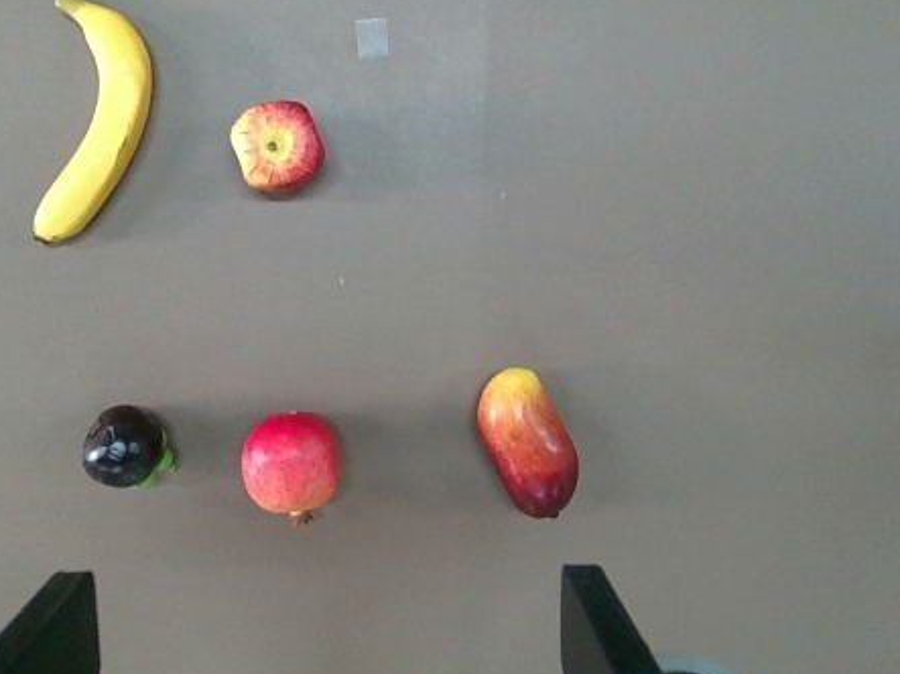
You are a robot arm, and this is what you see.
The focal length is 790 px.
* **shift to point the jaws at the apple at (277,139):** left 0.067 meters, up 0.134 meters
* **forward gap from the jaw tips along the tool axis to the apple at (277,139):** 0.415 meters
* **the red fruit at (525,433) side relative to gripper (left/right):** right
